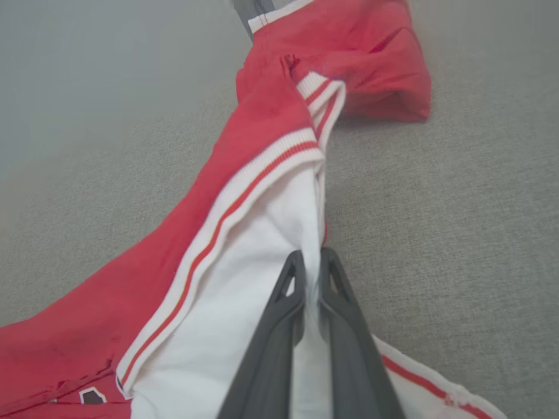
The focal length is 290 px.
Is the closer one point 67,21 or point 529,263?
point 529,263

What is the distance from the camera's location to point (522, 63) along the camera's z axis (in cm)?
18.3

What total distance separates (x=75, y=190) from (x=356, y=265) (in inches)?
13.94

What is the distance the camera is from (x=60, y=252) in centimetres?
30.5

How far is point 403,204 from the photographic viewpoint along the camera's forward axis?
171mm

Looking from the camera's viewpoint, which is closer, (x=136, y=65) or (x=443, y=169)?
(x=443, y=169)

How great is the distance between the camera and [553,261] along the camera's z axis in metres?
0.123

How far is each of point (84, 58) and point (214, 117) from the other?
20.24 inches

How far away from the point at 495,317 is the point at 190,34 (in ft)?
2.188

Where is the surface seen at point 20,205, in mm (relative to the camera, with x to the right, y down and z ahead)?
(-353, -5, 415)

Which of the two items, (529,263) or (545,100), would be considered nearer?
(529,263)

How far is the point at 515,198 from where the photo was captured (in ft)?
0.476

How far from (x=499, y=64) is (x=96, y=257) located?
361 mm

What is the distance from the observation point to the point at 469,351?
120 mm

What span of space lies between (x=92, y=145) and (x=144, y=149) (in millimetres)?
120

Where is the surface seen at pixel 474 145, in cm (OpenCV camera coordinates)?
(12.3, -4.1, 17.1)

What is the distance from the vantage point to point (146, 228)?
258mm

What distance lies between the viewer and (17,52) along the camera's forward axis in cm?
63.0

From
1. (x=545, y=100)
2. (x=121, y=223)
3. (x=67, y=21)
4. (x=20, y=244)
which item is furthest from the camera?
(x=67, y=21)

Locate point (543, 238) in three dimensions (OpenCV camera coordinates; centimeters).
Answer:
(13.4, 1.4, 13.0)

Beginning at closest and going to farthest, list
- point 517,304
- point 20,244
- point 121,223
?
point 517,304
point 121,223
point 20,244

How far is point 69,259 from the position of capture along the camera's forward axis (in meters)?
0.291
